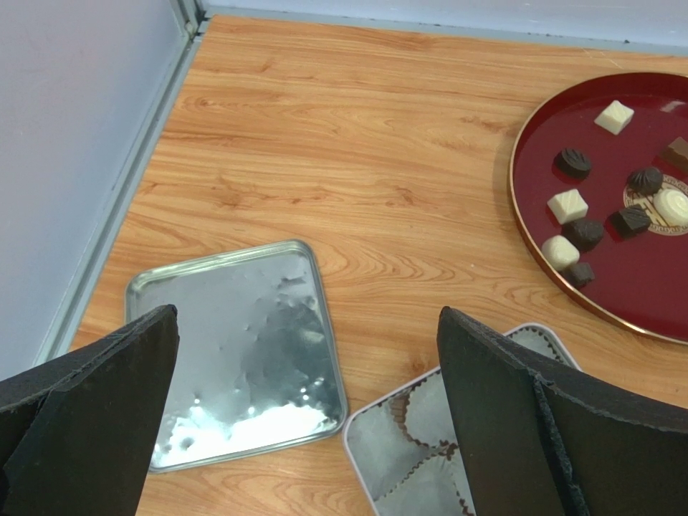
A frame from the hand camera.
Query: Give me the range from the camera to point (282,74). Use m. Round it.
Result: About 0.57 m
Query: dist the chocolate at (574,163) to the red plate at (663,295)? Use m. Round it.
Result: About 0.15 m
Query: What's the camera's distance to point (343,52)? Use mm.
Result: About 580 mm
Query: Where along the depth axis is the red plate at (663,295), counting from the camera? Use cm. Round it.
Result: About 44 cm
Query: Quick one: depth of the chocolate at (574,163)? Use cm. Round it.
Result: About 48 cm
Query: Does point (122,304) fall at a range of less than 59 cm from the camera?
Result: Yes
